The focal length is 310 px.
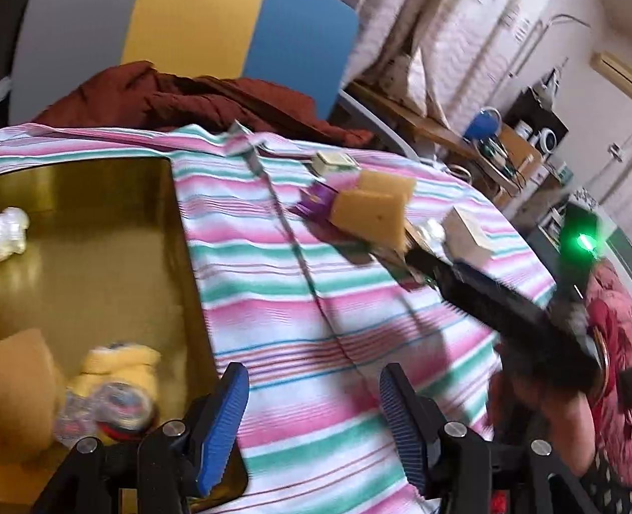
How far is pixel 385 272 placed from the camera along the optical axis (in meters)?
0.354

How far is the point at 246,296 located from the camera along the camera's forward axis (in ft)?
0.799

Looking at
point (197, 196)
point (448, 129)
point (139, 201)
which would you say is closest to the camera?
point (139, 201)

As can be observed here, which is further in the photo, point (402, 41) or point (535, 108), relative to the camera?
point (535, 108)

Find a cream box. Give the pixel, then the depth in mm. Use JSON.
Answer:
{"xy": [468, 237], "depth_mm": 439}

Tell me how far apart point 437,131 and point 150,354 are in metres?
1.324

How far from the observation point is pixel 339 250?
34.5 cm

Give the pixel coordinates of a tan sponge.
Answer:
(13, 390)

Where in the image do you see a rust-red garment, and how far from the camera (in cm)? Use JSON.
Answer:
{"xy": [201, 102], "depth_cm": 48.0}

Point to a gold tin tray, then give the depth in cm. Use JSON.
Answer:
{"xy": [85, 217], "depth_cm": 23.7}

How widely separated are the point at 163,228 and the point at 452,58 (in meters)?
1.573

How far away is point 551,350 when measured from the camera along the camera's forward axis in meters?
0.139

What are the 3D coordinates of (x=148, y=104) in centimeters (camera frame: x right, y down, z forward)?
(-28.6, -27.3, 43.0)

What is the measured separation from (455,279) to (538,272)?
668 millimetres

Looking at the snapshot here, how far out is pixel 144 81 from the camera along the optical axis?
0.474m

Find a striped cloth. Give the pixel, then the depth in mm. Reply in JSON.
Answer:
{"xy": [321, 338], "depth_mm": 247}

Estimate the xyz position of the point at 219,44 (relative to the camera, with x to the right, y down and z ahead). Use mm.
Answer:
(-284, -646, 731)

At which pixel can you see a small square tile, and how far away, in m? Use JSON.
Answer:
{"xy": [333, 162], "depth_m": 0.446}

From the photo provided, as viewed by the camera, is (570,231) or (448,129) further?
(448,129)

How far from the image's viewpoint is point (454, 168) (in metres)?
1.157

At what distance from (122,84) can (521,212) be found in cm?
288.5

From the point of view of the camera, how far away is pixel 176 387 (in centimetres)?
17.8

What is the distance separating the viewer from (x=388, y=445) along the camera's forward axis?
0.647ft
